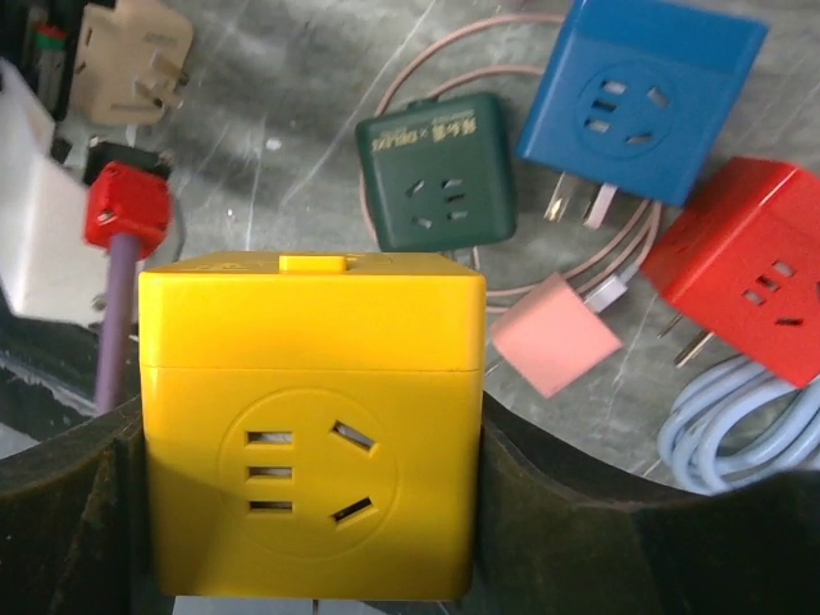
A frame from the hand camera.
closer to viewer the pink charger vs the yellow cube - the yellow cube
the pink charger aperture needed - 4 centimetres
